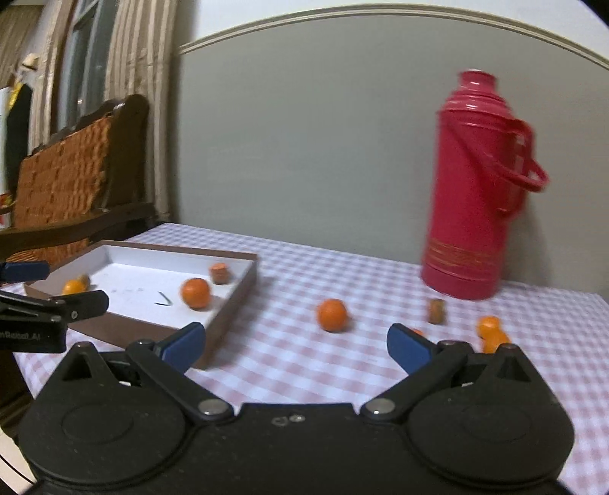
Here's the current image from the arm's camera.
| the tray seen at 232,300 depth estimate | 31.8 centimetres |
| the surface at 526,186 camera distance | 27.6 centimetres |
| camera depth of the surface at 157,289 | 39.1 centimetres |
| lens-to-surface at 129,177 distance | 69.8 centimetres |
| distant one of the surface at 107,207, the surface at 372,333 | the surface at 107,207 |
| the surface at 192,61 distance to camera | 64.9 centimetres |
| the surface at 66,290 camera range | 31.0 centimetres |
